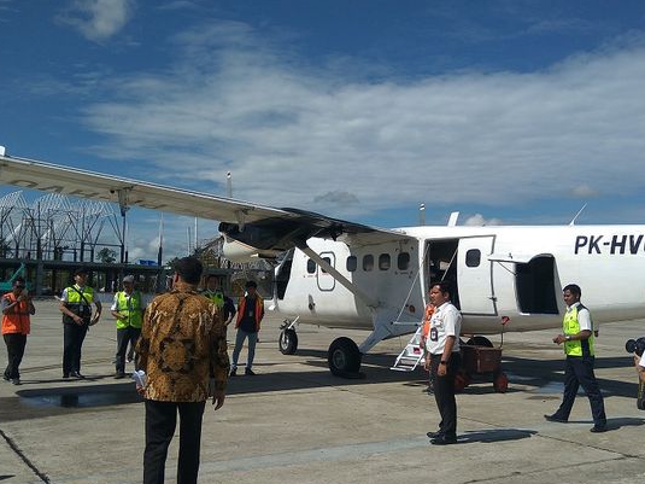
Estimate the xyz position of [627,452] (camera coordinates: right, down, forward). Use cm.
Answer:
(347, 239, 760)

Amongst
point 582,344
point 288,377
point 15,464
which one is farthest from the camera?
point 288,377

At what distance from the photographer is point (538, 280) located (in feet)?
42.8

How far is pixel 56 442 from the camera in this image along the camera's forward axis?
7.86m

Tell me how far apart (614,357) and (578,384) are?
11.3m

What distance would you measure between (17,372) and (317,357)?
7812 mm

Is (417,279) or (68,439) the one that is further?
(417,279)

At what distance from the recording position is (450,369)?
305 inches

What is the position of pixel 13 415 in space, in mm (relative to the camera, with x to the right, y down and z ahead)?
(-4148, 2339, 9411)

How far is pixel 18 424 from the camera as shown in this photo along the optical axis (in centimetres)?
886

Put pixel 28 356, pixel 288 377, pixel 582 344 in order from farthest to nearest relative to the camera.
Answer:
pixel 28 356, pixel 288 377, pixel 582 344

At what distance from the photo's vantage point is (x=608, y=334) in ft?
97.7

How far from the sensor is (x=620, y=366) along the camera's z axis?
1689 centimetres

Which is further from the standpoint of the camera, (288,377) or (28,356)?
(28,356)

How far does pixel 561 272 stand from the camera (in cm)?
1235

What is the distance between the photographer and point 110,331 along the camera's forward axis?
88.5 feet

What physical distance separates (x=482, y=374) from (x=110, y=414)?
645 cm

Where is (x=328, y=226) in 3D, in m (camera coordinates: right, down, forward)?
(0.13, -0.31, 13.79)

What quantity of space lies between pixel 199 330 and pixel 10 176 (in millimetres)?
7419

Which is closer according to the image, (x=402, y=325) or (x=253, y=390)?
(x=253, y=390)

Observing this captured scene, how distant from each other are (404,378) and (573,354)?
547cm

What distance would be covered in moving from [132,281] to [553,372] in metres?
9.52

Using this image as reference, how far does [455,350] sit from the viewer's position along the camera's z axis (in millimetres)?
7963
